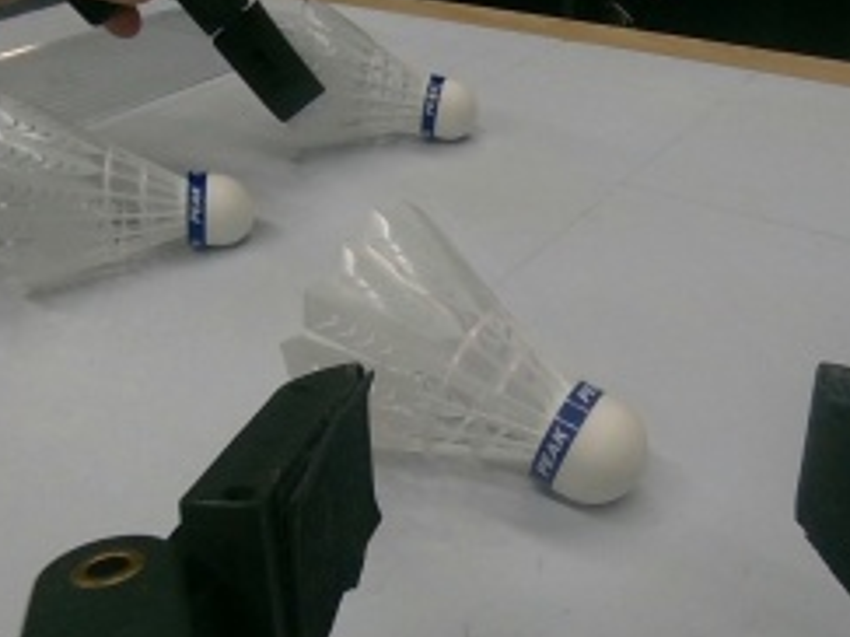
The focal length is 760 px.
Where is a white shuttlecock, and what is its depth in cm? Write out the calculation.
Location: (400, 316)
Edge pixels: (337, 276), (604, 502)
Size in the image = sqrt((604 - 337)^2 + (502 - 276)^2) = 350 px
Real size ≈ 7.6 cm
Depth = focal length * real size / size in the image = 760 * 7.6 / 350 = 16.5 cm
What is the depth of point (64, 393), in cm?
21.8
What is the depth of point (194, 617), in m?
0.063
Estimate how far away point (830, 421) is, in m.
0.094
